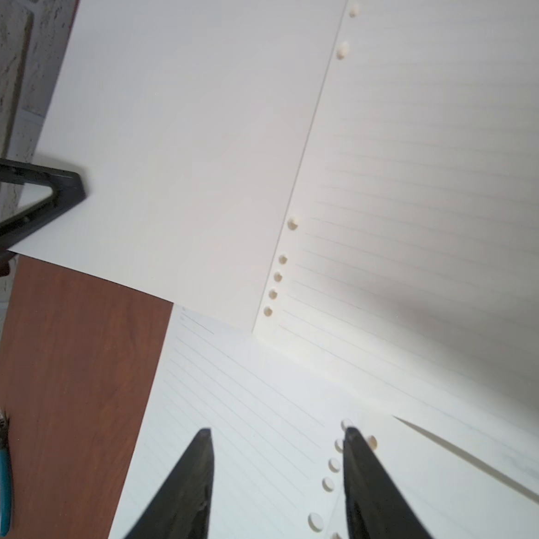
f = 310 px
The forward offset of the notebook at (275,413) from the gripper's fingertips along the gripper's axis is 6 centimetres.
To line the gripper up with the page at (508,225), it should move 8 centimetres right and 5 centimetres up.
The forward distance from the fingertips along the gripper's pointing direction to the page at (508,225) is 5 centimetres.
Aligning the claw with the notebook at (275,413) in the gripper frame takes 1 centimetre left and 5 centimetres down.
